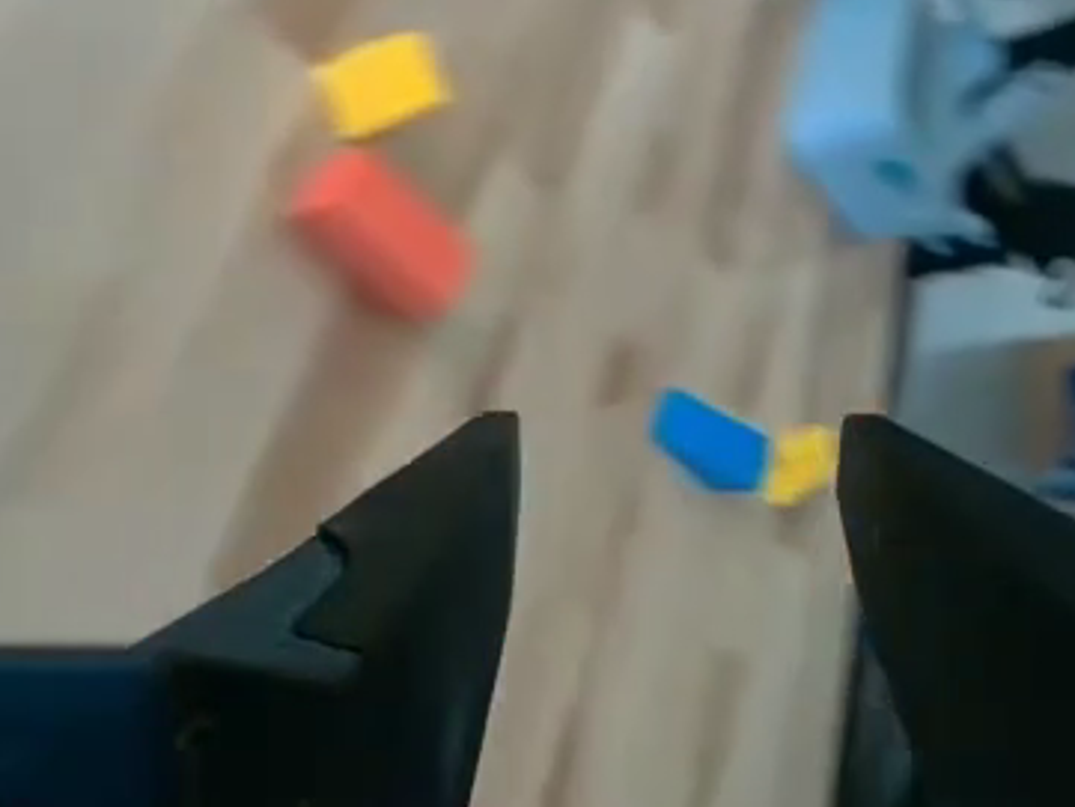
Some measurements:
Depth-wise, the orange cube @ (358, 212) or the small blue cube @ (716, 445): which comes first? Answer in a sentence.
In the depth comparison of the orange cube @ (358, 212) and the small blue cube @ (716, 445), the closer one is the orange cube.
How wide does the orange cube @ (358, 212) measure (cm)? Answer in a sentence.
From the image, the width of the orange cube @ (358, 212) is estimated at 4.1 centimeters.
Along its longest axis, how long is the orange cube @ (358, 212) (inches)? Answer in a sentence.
Taking its longest dimension, the orange cube @ (358, 212) measures about 2.8 inches.
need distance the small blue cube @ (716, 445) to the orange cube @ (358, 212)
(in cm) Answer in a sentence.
As the crow flies, the small blue cube @ (716, 445) to the orange cube @ (358, 212) is 23.9 centimeters.
